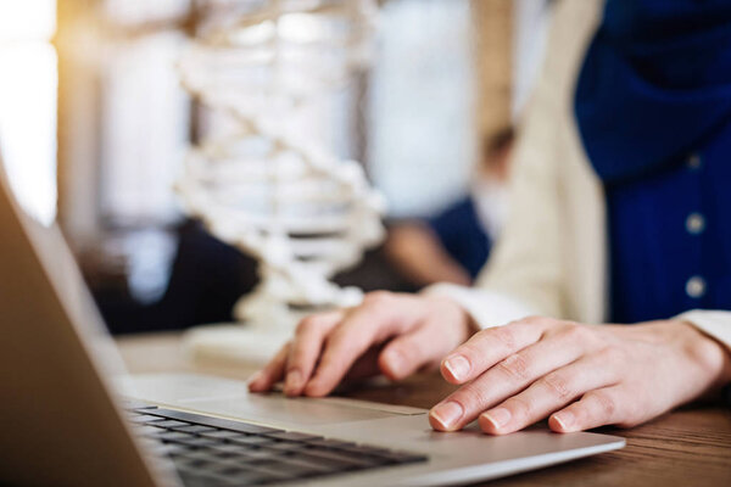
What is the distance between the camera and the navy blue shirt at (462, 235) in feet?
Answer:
roughly 13.9 feet
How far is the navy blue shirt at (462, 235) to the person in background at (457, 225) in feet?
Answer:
roughly 0.2 feet
